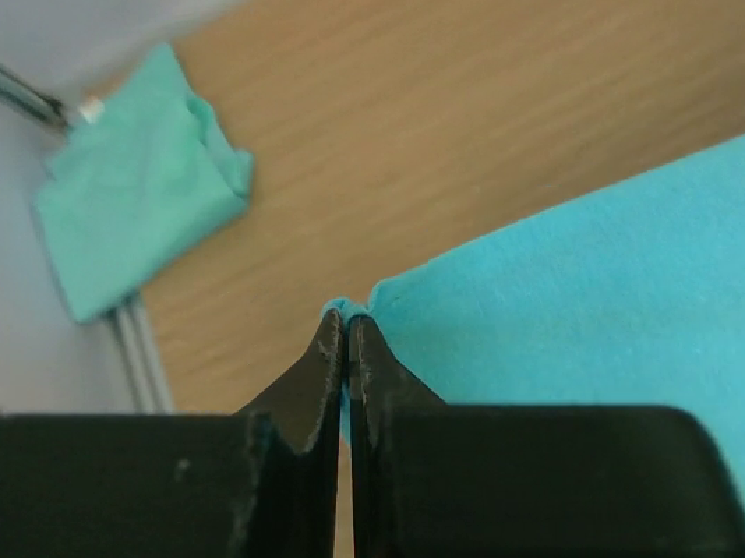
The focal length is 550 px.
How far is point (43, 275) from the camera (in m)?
0.55
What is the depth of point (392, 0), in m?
0.55
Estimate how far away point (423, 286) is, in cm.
17.1
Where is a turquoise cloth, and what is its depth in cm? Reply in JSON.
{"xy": [148, 177], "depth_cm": 51.1}
